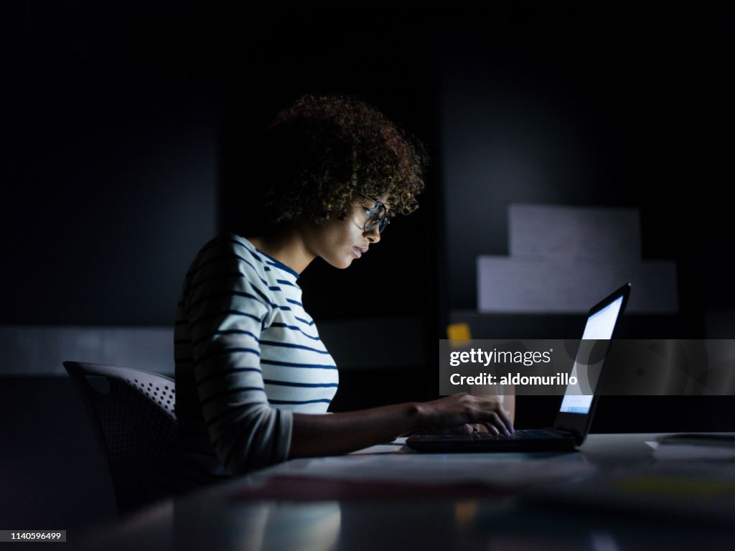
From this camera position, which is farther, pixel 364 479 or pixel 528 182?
pixel 528 182

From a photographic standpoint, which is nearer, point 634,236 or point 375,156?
point 375,156

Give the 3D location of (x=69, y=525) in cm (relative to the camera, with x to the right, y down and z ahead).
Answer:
(-117, 98, 263)

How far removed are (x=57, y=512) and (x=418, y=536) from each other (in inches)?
109

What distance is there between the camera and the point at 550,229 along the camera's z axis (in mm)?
3061

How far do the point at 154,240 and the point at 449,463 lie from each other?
275 centimetres

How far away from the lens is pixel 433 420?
99 cm

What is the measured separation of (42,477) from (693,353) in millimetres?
2928

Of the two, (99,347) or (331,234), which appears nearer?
(331,234)

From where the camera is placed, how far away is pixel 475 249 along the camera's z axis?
118 inches

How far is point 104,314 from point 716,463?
2856 millimetres

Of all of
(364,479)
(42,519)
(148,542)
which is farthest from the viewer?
(42,519)

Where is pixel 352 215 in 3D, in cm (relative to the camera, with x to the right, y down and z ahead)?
(-3, -13, 144)

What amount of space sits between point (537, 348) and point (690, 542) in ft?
8.48

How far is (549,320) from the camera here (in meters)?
2.99

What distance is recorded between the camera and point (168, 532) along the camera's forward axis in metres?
0.48

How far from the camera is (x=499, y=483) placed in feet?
2.28

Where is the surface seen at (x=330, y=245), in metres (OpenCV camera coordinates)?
(-0.08, -0.06, 1.44)

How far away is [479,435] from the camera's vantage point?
111cm

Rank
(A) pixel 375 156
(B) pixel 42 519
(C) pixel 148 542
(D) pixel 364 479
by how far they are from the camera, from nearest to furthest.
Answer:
(C) pixel 148 542 < (D) pixel 364 479 < (A) pixel 375 156 < (B) pixel 42 519

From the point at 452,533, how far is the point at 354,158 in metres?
1.01

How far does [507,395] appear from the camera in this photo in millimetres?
1410

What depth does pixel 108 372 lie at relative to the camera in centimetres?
132
